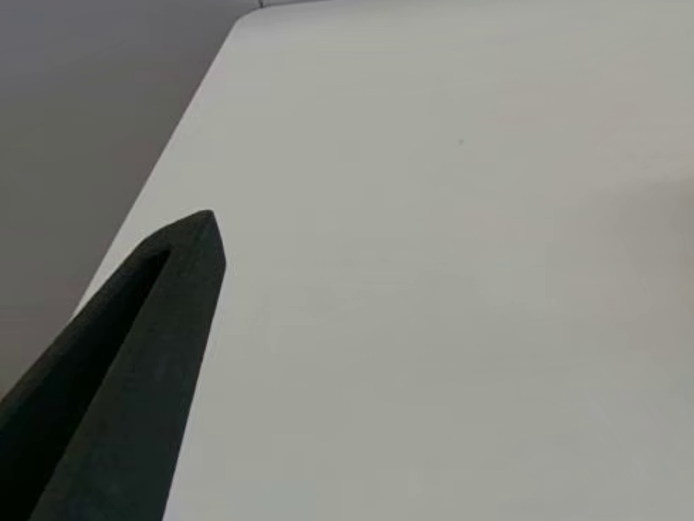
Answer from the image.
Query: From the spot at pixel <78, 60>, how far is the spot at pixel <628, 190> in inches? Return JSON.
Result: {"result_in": 19}
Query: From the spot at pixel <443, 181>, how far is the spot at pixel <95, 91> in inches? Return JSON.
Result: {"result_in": 15}
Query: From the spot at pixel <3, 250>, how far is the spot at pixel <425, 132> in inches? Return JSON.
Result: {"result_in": 20}
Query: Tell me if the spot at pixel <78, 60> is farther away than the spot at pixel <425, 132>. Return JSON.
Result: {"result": true}
